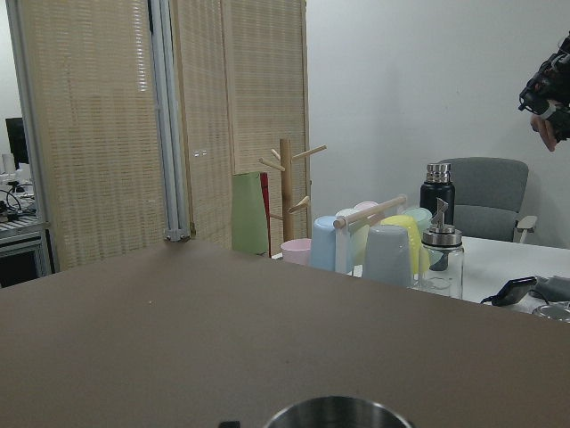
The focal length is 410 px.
Give me the depth of pixel (242, 345). Answer in inches.
16.1 inches.
Is pixel (406, 92) at a shallower depth than pixel (65, 276)? Reply YES or NO.
NO.
Report the point-to-point distance between pixel (65, 276) and pixel (111, 373). Answer in inches.
12.3 inches.
Seen from the camera, which is farther off, pixel (177, 63) or pixel (111, 373)?
Pixel (177, 63).
Find the depth of pixel (86, 89). Answer in inches.
46.3 inches.
What distance is pixel (362, 69) from the camera at (inches)?
99.0 inches.
How far do you reckon pixel (362, 69) is from pixel (242, 345) (inches)?
94.2 inches.
